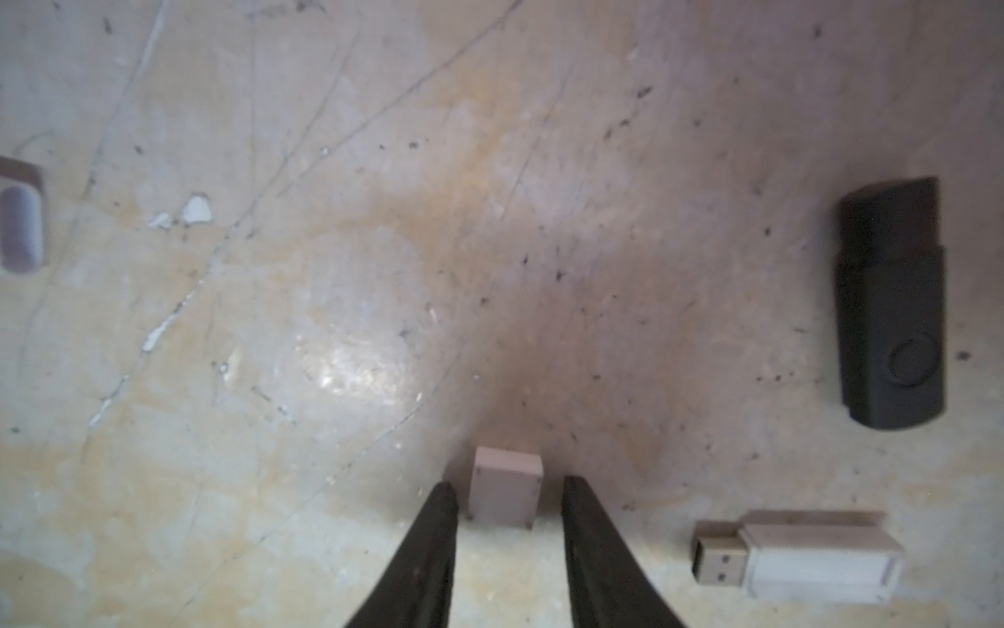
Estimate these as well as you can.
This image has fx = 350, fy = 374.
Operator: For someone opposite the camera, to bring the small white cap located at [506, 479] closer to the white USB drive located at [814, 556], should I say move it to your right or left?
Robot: left
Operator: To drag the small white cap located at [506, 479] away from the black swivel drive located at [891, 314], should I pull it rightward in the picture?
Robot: no
